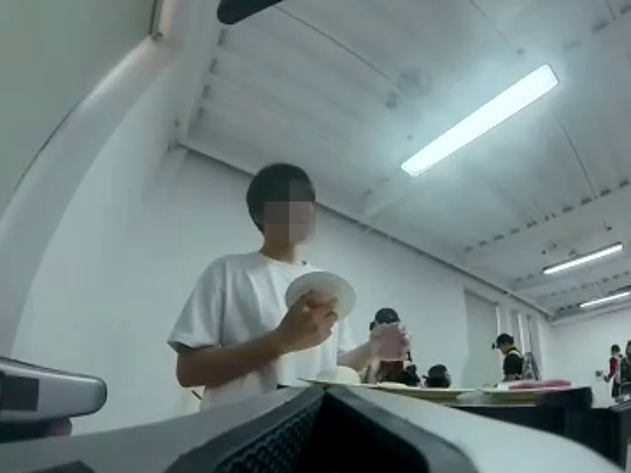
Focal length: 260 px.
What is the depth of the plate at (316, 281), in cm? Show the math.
Real span: about 13.8 cm
Edge pixels: (289, 285), (354, 299)
Span in the image = sqrt((354 - 289)^2 + (299 - 285)^2) = 66 px
Distance from the camera = focal length * real span / span in the image = 260 * 13.8 / 66 = 54.4 cm
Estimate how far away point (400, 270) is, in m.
3.059
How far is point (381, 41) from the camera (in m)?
1.379
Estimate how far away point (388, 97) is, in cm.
173.9
